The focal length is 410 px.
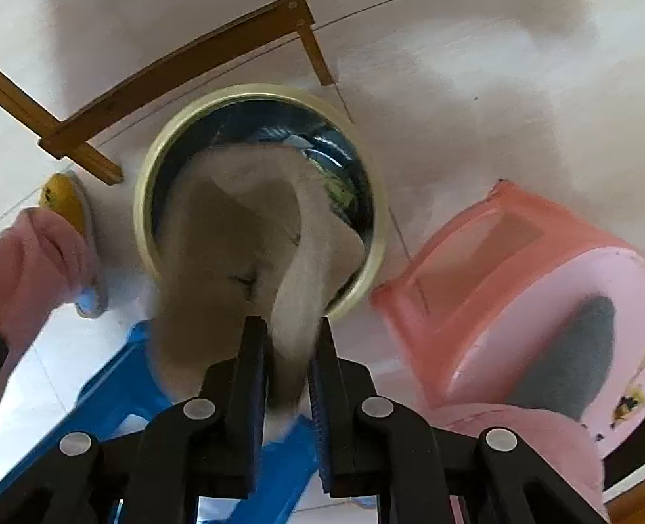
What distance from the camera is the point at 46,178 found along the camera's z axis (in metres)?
0.66

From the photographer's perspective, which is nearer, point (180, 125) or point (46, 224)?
point (180, 125)

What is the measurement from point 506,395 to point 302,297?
27.8 cm

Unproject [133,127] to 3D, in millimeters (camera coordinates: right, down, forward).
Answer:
(-332, -237, 629)

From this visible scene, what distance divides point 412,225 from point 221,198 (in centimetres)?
50.9

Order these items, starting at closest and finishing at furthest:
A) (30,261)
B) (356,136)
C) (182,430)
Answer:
(182,430)
(356,136)
(30,261)

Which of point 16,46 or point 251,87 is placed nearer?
point 251,87

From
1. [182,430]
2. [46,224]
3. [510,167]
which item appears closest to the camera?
[182,430]

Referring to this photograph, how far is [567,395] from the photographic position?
0.28m

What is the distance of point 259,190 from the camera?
0.14m

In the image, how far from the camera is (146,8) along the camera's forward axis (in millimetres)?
611

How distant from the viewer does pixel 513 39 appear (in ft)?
1.83

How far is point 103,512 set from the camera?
2.20 inches

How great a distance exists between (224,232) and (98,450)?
10.5 centimetres

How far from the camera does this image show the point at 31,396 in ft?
2.46

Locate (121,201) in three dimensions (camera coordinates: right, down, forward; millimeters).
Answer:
(-361, -105, 656)

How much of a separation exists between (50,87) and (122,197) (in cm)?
32.9

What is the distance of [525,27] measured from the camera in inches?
21.69

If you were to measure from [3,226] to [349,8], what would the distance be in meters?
0.85

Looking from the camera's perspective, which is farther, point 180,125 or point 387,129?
point 387,129

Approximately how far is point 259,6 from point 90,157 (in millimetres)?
393

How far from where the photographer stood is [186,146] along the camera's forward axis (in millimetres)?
400

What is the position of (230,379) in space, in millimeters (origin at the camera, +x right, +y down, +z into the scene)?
(-22, 29, 96)
